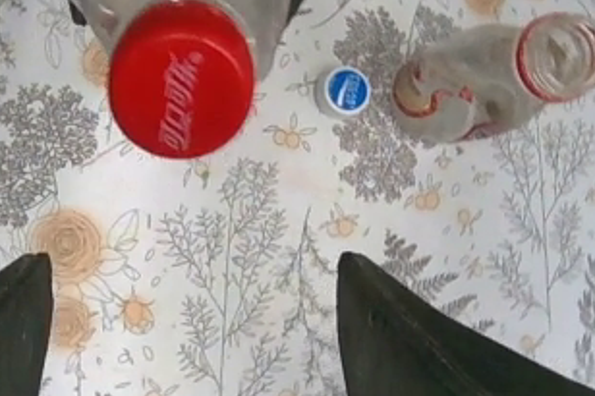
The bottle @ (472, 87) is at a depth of 40.9 centimeters.
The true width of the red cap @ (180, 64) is 2.8 centimeters.
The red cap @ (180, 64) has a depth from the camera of 14.6 centimeters.
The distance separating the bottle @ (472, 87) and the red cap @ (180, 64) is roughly 30.4 centimeters.
